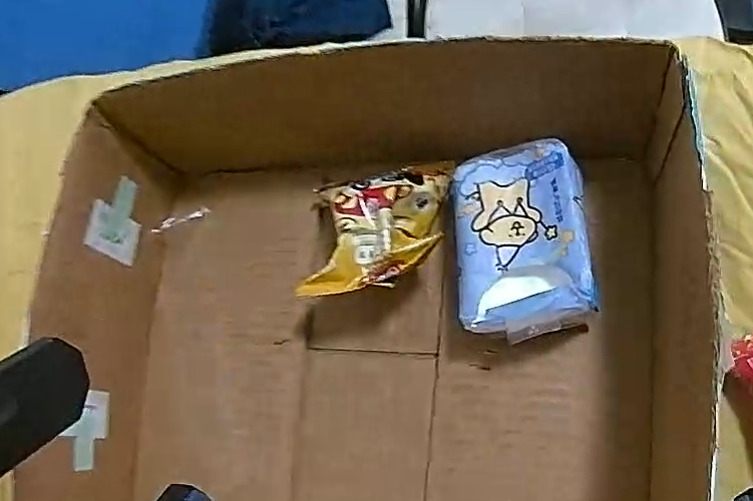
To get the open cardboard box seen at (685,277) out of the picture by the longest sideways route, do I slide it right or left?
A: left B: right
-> A
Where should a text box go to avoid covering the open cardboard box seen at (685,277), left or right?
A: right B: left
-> B
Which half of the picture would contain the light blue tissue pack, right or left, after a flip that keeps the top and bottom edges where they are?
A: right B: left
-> B
